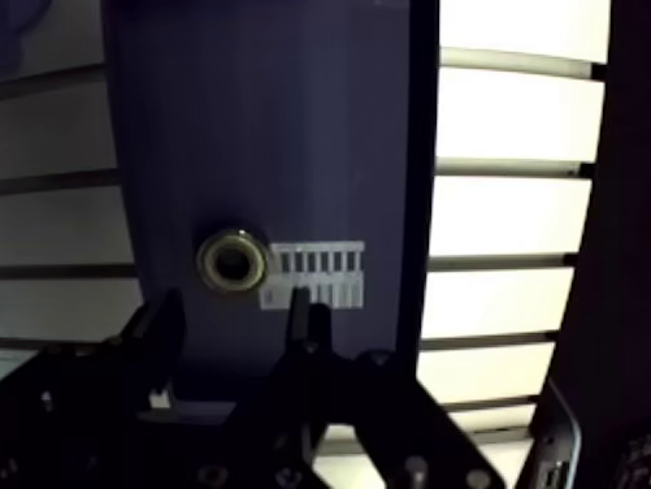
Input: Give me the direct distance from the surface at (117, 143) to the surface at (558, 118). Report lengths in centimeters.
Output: Roughly 19.8 centimeters.
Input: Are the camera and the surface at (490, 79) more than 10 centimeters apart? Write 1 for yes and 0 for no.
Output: 1
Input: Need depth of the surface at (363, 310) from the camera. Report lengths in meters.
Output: Roughly 0.244 meters.
